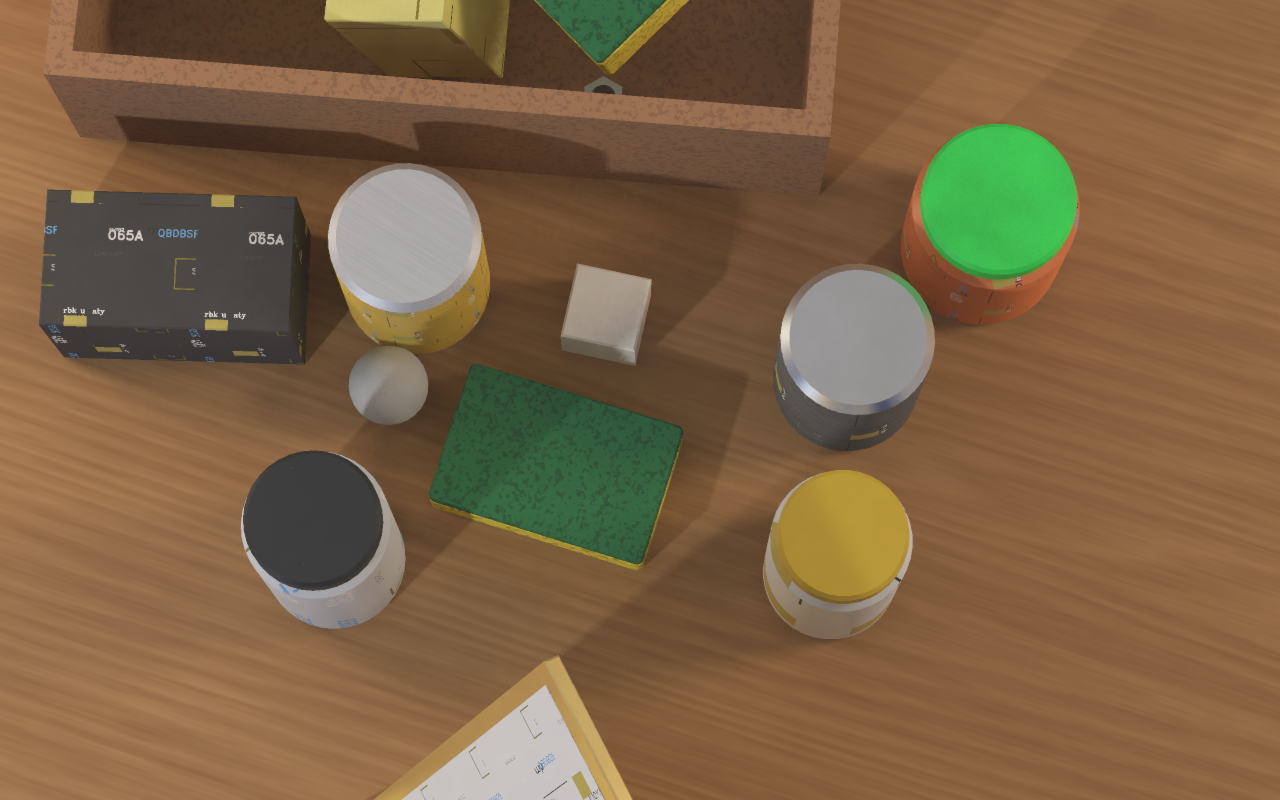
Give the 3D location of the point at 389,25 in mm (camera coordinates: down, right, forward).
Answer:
(-183, -122, 1819)

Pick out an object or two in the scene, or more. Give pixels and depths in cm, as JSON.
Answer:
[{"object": "box", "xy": [175, 276], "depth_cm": 181.4}, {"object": "can", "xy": [410, 257], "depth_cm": 178.7}]

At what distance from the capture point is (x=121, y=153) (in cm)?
191.0

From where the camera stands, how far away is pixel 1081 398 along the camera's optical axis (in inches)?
74.24

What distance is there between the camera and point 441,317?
1.815 meters

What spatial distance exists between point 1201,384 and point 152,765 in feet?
1.841

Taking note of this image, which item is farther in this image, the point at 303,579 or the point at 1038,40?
the point at 1038,40

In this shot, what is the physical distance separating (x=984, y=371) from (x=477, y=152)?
28.0 cm

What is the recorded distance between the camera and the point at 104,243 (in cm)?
181.7

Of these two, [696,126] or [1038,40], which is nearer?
[696,126]

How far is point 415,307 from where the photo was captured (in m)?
1.785

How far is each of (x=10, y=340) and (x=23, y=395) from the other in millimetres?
29

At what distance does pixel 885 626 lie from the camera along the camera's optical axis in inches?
73.41

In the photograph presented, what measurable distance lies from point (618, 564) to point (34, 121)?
0.378m

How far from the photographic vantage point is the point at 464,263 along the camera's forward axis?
1.786 m

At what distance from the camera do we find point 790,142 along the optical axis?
1803 mm

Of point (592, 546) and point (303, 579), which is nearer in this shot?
point (303, 579)

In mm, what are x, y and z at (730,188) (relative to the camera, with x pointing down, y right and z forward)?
(-108, 46, 1904)
